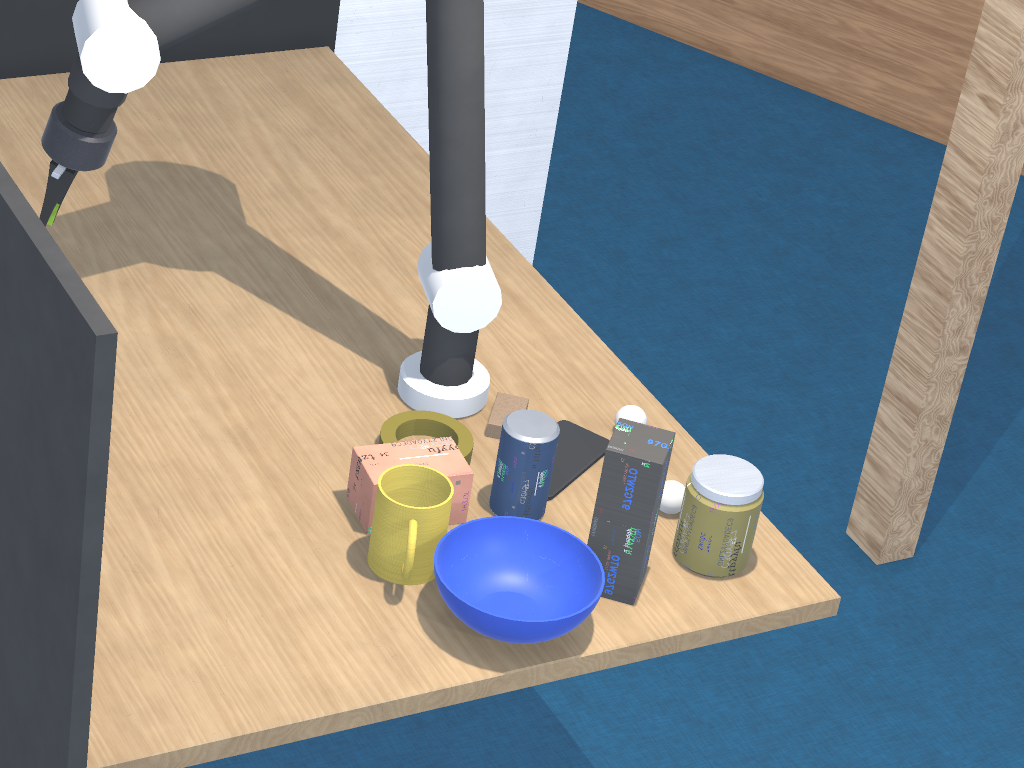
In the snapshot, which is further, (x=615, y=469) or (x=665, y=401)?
(x=665, y=401)

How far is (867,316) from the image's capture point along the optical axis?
5.195 meters

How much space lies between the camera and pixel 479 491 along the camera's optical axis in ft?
10.130

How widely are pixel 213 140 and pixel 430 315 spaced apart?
2.241ft

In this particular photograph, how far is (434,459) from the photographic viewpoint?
3.004 m

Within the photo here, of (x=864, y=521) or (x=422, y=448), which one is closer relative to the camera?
(x=422, y=448)

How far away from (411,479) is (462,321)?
0.901 feet

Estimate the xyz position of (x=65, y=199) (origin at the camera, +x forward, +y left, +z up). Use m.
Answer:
(3.517, 0.597, 0.247)

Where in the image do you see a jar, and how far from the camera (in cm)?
(719, 516), 295.8 cm

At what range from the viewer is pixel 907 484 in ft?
14.450

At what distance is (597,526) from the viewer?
290.2 centimetres

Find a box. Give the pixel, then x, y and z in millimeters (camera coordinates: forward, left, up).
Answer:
[629, 505], at (2877, -129, -133)

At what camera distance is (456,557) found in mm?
2914

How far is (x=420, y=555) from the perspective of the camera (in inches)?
114.09

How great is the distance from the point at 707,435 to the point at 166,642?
211.2cm

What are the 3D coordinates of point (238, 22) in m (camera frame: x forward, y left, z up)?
(3.914, 0.407, 0.538)

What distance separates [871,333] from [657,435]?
2.327 meters

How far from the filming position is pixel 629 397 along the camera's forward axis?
3305 mm
